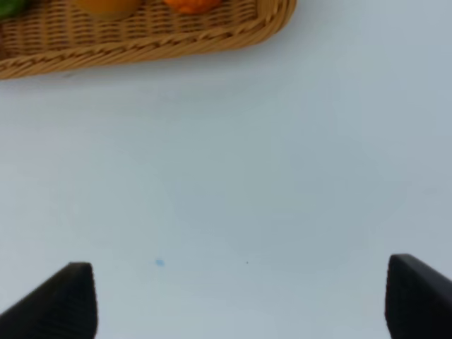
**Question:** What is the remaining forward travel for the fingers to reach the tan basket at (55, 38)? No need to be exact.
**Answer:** Roughly 31 centimeters.

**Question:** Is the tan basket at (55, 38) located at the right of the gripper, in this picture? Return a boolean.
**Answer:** false

